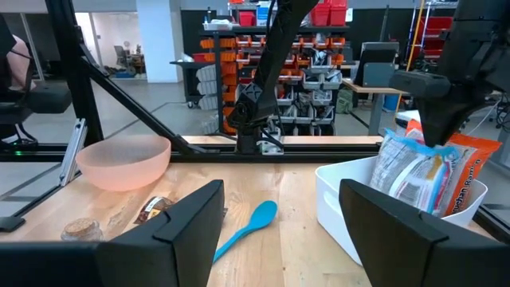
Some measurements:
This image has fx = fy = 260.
Prompt: If you walked around to the far side and faced the camera, would the small spice jar at column 82, row 230 be on your right or left relative to the teal spoon at column 264, row 214?
Response: right

Prompt: Scanning the image right to left, which of the small spice jar at column 82, row 230 or the teal spoon at column 264, row 214 would the arm reach last?
Response: the small spice jar

Prompt: Is the white bin at column 355, row 170 closer to the left or right edge of the photo?
Response: right

